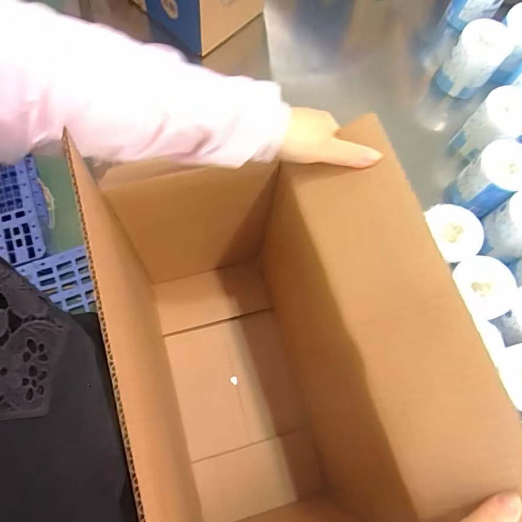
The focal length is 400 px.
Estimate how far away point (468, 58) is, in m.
0.787
